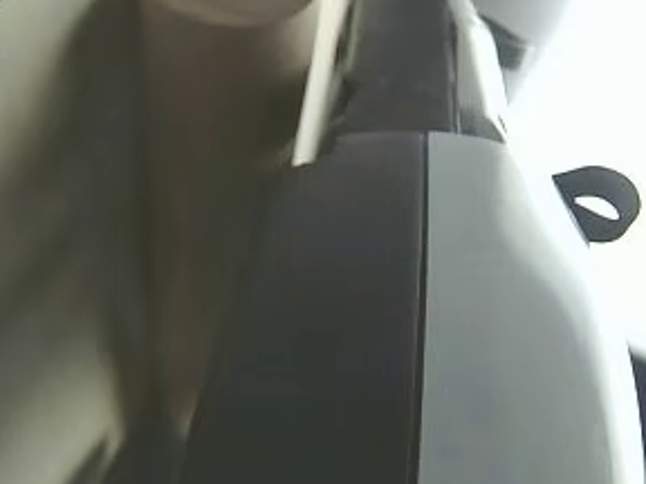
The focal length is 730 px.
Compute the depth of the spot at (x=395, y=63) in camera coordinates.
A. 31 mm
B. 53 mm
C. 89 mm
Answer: C
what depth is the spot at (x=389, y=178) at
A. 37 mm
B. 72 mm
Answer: B
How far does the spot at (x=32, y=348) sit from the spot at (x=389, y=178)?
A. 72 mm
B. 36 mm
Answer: A
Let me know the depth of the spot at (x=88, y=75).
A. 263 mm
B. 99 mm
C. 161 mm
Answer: B
